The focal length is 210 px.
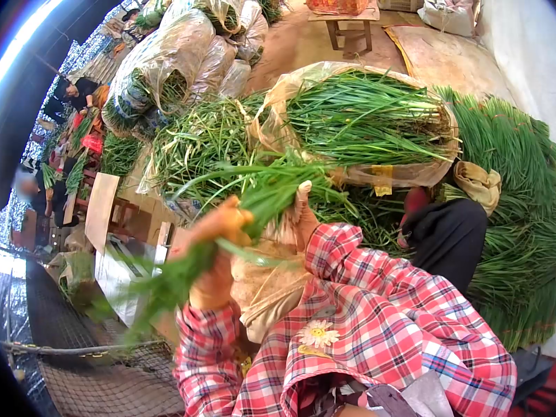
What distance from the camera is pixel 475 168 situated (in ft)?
1.515

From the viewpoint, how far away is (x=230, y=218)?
21.0cm

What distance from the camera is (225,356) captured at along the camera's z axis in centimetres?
27.6

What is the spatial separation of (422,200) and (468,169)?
22.3 centimetres

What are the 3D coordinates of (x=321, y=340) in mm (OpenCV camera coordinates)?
(52, 169, 232)

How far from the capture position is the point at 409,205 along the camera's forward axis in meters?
0.645

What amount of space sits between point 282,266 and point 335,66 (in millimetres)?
635

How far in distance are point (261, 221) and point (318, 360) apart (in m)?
0.175

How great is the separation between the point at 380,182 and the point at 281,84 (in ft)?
1.360

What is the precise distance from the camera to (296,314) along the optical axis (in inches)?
12.48

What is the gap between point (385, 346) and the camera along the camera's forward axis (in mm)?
165

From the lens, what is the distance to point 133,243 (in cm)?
126.4

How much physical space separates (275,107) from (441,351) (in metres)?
0.718

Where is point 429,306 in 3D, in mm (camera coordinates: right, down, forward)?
(189, 126, 199)

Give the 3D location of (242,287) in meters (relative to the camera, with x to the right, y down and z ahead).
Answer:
(-0.077, 0.170, 0.433)

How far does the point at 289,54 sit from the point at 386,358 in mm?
1512

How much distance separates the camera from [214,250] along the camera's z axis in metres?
0.208

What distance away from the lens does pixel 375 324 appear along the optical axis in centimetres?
20.0
